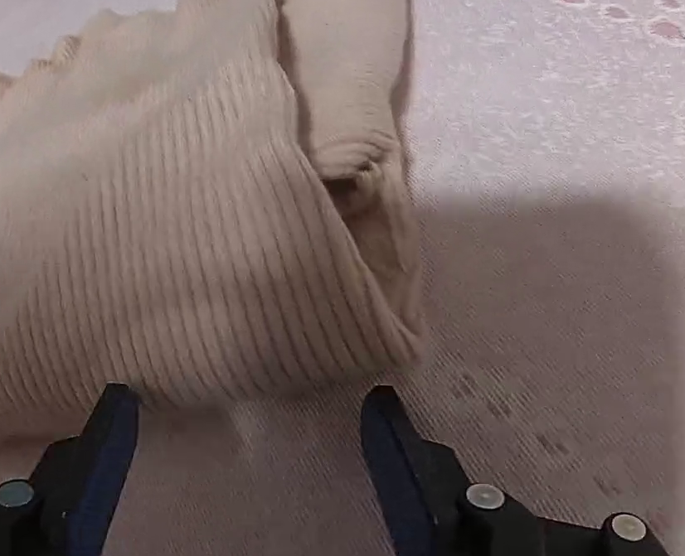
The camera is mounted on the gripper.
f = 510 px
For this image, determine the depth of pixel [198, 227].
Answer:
Pixel [198, 227] sits about 12.0 cm away.
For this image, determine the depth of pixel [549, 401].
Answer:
Pixel [549, 401] sits about 11.7 cm away.
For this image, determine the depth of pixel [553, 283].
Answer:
Pixel [553, 283] sits about 13.1 cm away.
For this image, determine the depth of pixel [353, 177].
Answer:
Pixel [353, 177] sits about 14.0 cm away.
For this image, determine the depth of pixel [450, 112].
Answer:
Pixel [450, 112] sits about 16.9 cm away.
